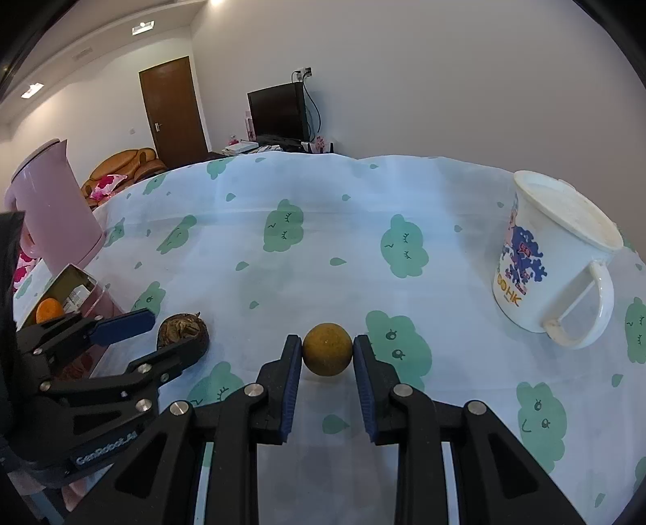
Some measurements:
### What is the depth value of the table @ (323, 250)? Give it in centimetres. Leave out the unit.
22.7

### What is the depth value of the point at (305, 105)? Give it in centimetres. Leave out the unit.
140.4

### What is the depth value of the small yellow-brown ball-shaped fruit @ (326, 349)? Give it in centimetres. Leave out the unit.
11.3

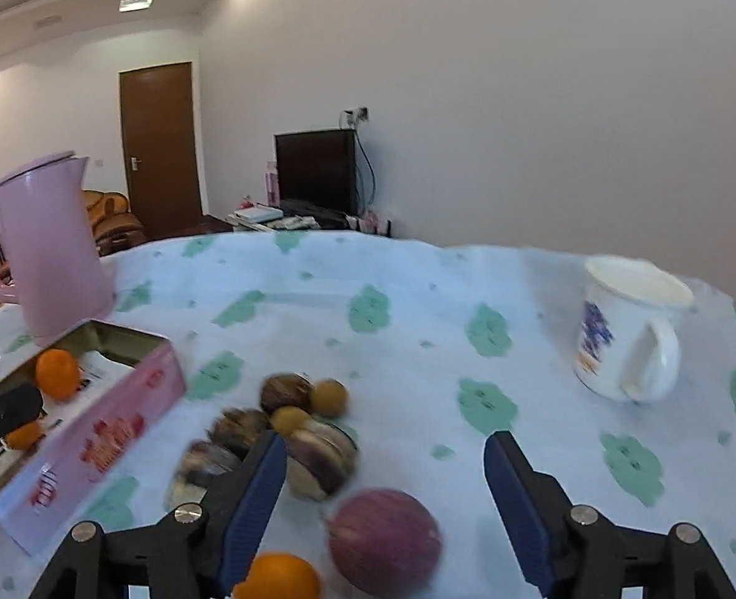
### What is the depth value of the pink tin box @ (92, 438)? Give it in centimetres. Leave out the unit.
19.0

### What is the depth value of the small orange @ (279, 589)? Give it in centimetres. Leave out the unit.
11.7

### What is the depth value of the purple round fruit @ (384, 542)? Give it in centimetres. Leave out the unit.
12.5

